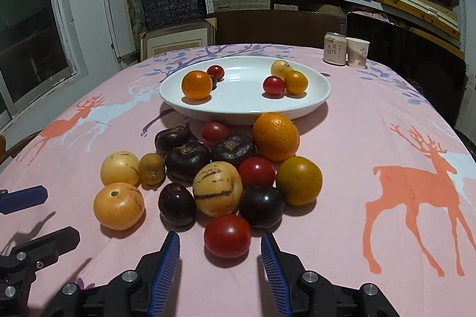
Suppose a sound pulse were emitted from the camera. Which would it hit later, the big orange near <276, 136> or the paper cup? The paper cup
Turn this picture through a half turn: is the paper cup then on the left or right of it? Left
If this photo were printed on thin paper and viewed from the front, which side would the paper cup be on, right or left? Right
